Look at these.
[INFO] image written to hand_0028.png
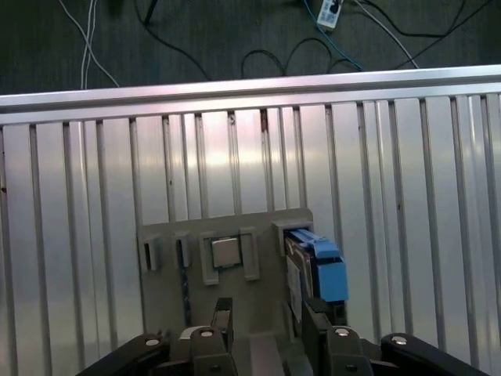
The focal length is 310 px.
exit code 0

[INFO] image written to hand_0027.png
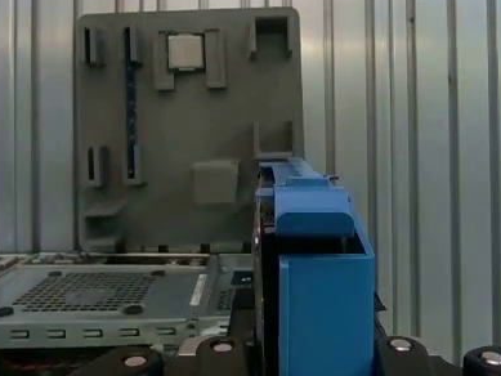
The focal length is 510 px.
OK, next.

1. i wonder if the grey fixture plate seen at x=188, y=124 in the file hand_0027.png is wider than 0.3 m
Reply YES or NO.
NO.
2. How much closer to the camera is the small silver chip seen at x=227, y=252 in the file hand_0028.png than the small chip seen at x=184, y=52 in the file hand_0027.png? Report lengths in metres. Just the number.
0.11
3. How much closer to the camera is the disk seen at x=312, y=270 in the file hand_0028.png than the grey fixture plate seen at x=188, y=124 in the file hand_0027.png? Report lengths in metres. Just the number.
0.26
